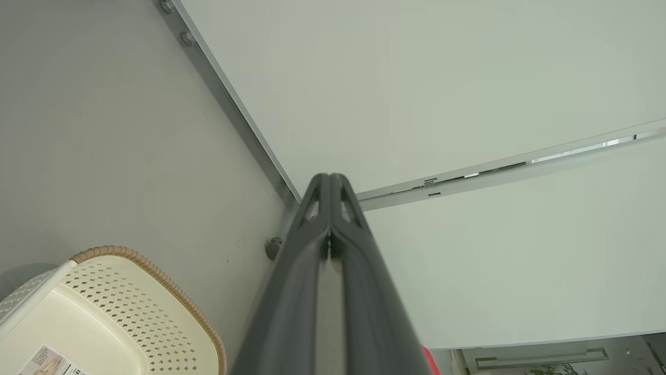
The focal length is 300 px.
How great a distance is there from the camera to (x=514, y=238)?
1.016 meters

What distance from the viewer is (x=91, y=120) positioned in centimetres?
53.1

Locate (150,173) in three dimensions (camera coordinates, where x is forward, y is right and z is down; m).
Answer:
(0.621, -0.388, -0.030)

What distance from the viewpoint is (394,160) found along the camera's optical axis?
916mm

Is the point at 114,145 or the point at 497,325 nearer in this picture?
the point at 114,145

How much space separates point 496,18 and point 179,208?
0.821 meters

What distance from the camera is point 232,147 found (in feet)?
2.969

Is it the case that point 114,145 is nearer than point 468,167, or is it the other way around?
point 114,145

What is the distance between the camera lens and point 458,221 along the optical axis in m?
1.014

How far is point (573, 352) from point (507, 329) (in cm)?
366.6

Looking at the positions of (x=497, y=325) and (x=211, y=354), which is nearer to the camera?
(x=211, y=354)

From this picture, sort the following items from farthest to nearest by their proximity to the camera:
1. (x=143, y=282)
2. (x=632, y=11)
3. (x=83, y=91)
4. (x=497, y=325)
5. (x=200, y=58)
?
1. (x=497, y=325)
2. (x=200, y=58)
3. (x=632, y=11)
4. (x=83, y=91)
5. (x=143, y=282)

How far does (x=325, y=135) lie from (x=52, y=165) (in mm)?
625

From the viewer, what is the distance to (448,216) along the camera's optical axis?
3.296 feet

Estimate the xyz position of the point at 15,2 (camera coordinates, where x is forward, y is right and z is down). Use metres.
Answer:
(0.448, -0.529, -0.311)

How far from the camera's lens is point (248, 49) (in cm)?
76.2

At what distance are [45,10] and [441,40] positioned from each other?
79.6cm

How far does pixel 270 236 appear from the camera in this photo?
3.180 feet

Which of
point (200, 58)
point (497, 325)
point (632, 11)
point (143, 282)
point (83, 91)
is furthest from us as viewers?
point (497, 325)

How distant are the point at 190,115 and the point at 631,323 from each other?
5.812 feet

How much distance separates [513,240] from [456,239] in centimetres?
18.2

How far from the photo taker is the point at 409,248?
1119 millimetres

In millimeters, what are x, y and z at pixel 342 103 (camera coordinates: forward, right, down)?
(824, 26, -229)
